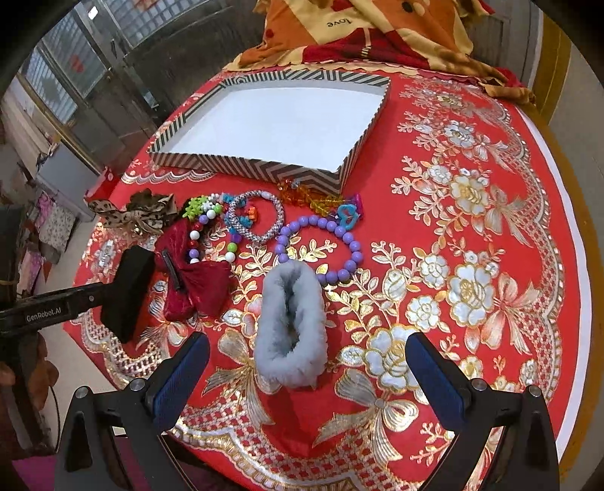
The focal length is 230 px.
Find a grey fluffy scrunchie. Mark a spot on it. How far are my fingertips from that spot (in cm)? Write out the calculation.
Where the fingertips would meet: pixel (306, 331), depth ≈ 12.9 cm
Grey fluffy scrunchie: pixel (290, 324), depth ≈ 15.1 cm
Ahead = object depth - fingertip depth = 15.1 - 12.9 = 2.2 cm
Right of the fingertips ≈ -1.0 cm
Down from the fingertips ≈ 0.1 cm
Distance = sqrt(ahead^2 + right^2 + down^2) = sqrt(2.2^2 + (-1.0)^2 + 0.1^2) = 2.4 cm
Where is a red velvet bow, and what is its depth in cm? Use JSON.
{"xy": [196, 279], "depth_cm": 18.8}
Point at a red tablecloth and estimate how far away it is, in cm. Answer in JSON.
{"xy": [471, 226], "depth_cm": 17.6}
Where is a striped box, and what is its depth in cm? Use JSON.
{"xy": [245, 168], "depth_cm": 22.3}
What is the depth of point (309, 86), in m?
0.305
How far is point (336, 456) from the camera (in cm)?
13.2
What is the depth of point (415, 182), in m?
0.205
